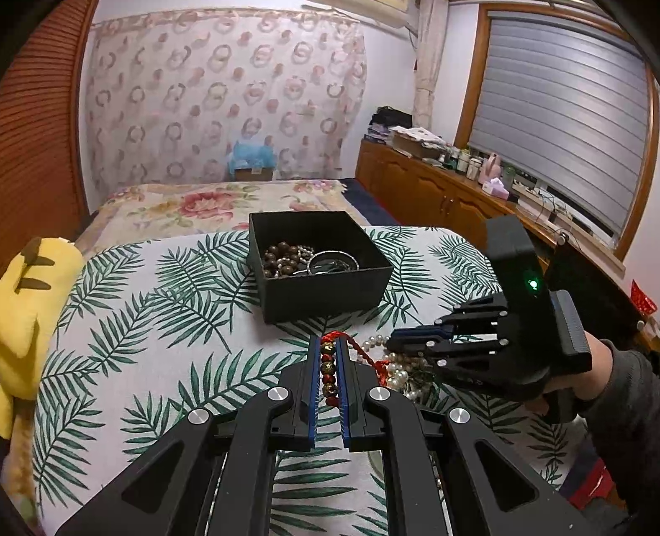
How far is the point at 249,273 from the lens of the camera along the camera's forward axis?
0.965ft

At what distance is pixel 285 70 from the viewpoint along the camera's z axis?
5.141 feet

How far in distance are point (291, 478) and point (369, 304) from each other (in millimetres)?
190

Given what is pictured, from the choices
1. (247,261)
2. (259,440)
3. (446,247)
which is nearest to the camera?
(259,440)

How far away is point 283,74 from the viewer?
62.47 inches

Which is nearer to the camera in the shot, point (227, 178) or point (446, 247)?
point (446, 247)

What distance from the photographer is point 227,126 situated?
5.539ft

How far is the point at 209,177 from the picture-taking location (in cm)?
185.1

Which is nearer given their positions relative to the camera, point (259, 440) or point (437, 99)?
point (259, 440)

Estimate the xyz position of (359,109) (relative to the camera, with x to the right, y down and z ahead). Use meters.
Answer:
(0.261, -1.414, 1.977)

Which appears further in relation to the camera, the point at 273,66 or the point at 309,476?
the point at 273,66

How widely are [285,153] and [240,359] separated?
2103mm

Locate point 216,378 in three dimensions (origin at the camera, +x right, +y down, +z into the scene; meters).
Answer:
(-0.092, 0.089, 0.180)

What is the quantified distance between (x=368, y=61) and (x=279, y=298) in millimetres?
2412

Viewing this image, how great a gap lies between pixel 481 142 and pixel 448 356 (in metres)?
2.057

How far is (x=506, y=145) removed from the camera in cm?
138.3

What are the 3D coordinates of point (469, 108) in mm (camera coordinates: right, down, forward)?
(1101, -1277, 1529)

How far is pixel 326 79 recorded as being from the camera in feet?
5.621

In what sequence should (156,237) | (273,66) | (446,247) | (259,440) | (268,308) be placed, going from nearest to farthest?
1. (259,440)
2. (268,308)
3. (446,247)
4. (156,237)
5. (273,66)

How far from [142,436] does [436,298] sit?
34.9cm

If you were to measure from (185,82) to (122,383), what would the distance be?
2078 mm

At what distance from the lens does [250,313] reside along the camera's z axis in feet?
0.805

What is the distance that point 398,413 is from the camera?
0.220ft
